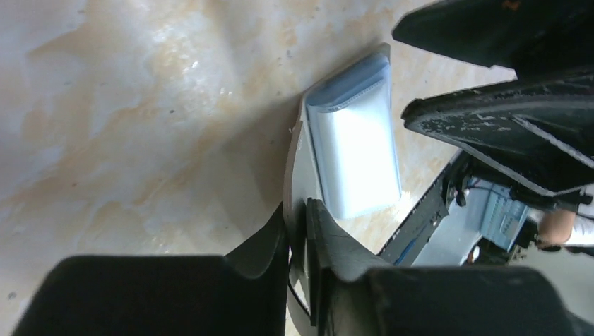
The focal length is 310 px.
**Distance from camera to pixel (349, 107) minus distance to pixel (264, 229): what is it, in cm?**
Close to 5.8 centimetres.

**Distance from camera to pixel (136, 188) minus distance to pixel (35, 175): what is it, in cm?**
Close to 2.5 centimetres.

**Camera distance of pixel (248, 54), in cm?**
It's about 13.5 centimetres away.

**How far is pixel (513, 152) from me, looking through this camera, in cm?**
Close to 13.2 centimetres.

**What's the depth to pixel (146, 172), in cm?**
Maybe 12.1 centimetres.

